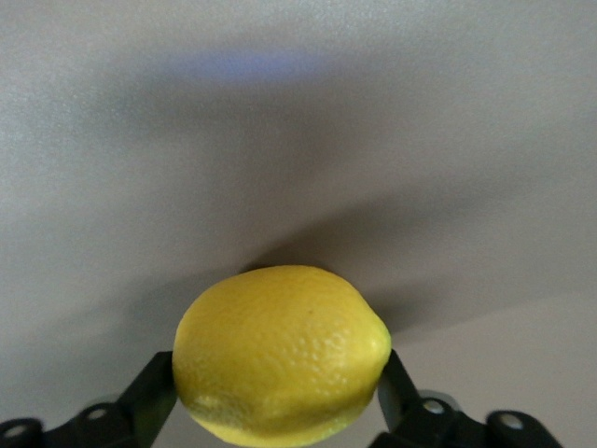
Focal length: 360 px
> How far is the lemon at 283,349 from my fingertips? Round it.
Around 0.06 m, I'd say.
